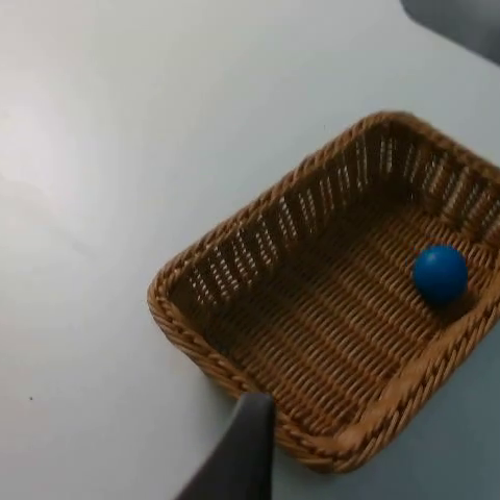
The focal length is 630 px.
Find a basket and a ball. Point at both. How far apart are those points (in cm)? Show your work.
Basket: at (263, 204), depth ≈ 49.7 cm
Ball: at (439, 273), depth ≈ 48.8 cm
Difference in the image plane ≈ 14.6 cm
Depth difference = 49.7 - 48.8 = 0.9 cm
Straight-line distance = √(difference in the image plane² + depth difference²) = √(14.6² + 0.9²) = 14.6 cm
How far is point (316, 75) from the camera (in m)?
0.676
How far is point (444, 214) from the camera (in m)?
0.565
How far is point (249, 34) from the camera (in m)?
0.708
